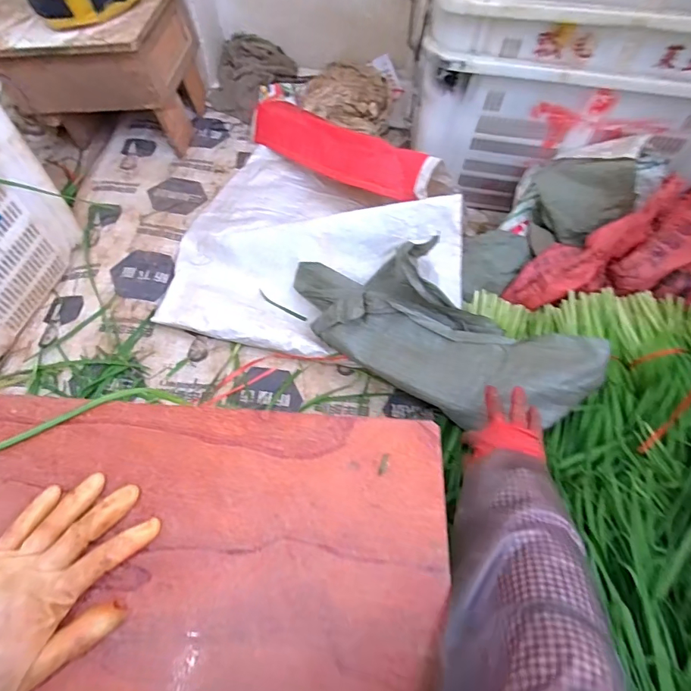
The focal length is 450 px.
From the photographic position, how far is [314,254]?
0.885m

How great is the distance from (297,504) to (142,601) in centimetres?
14.1

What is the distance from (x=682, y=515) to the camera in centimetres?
58.9

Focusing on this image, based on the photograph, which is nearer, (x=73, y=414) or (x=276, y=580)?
(x=276, y=580)

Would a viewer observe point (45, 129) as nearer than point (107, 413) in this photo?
No

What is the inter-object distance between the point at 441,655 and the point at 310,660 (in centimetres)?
10.2

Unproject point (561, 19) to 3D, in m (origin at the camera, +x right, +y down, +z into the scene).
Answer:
(0.349, -0.528, 0.726)

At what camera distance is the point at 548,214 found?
0.893m

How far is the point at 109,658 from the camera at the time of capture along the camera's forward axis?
0.340 m

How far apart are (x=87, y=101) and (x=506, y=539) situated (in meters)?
1.181

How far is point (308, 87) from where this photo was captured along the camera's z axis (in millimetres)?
1249

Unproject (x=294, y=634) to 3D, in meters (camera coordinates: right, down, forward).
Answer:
(-0.041, 0.231, 0.359)

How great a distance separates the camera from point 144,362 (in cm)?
84.5

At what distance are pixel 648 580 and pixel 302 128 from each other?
1.040 m

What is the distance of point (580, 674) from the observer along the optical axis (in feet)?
0.901

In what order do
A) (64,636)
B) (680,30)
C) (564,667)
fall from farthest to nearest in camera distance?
(680,30), (64,636), (564,667)

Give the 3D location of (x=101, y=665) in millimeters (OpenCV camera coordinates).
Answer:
(-183, 240, 337)

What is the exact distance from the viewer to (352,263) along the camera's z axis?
89.3 centimetres

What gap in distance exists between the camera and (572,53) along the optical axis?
0.770 m

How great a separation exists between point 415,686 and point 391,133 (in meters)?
1.238

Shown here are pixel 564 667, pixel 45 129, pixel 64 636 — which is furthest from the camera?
pixel 45 129

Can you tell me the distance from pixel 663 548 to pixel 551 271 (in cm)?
48.8
